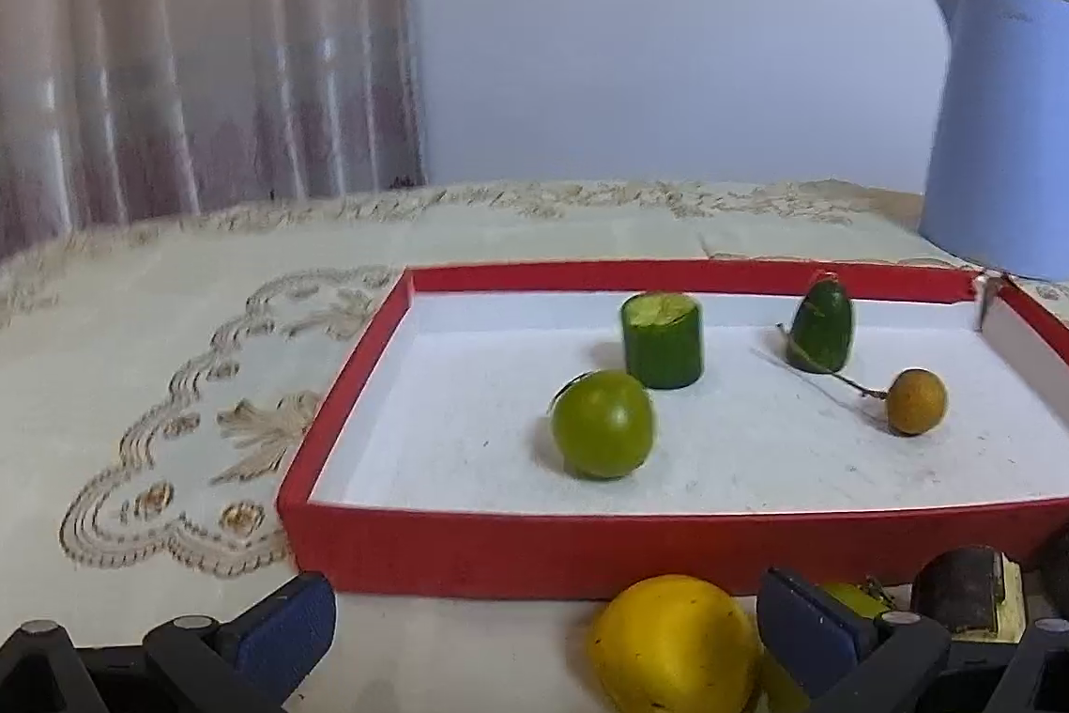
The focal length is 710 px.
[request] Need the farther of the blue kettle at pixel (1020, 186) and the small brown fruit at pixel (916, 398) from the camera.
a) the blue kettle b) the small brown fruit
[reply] a)
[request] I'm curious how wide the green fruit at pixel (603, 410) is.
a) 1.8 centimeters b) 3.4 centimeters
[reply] b)
